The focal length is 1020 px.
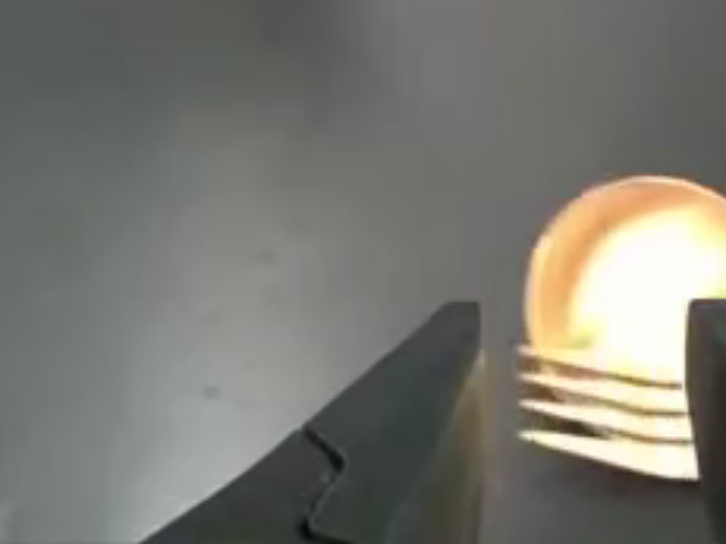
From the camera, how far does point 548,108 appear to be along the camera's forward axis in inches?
8.51

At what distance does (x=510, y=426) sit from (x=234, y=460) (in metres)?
0.053

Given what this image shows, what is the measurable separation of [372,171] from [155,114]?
0.051 metres

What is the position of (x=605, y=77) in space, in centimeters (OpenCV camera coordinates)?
(5.3, -4.3, 21.7)

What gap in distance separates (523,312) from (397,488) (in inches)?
5.43

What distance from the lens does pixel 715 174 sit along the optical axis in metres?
0.205

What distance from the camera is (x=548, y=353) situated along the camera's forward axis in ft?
0.642

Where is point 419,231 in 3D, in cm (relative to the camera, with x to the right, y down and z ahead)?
(1.2, -0.9, 21.1)

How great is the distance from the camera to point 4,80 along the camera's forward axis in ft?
0.787

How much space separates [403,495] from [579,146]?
157mm

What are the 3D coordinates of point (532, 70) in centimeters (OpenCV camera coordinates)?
(3.8, -4.5, 22.0)

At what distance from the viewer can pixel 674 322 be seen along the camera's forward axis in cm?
19.4

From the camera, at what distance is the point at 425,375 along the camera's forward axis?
0.086m

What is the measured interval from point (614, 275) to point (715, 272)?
0.79 inches

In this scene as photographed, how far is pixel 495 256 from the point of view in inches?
8.14

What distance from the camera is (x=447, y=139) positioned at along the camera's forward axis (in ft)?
0.714

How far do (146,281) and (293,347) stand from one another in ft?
0.114

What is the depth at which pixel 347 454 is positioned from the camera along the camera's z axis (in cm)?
7.3
